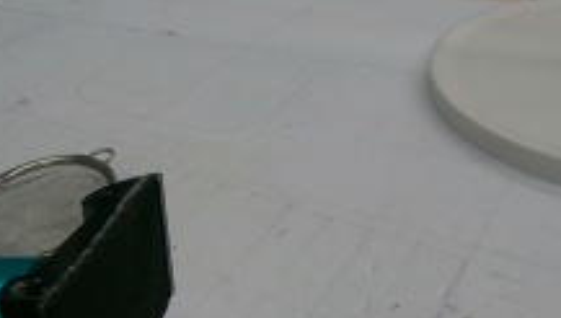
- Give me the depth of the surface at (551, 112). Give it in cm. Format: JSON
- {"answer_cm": 25.1}
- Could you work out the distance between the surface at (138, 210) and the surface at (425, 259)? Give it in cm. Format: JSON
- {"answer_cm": 14.4}
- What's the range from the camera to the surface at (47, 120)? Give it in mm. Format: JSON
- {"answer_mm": 343}
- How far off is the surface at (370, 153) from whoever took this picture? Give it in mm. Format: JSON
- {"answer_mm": 268}
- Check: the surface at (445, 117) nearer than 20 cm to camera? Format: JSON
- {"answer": false}
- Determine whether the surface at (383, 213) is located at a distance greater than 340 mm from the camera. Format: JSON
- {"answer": false}
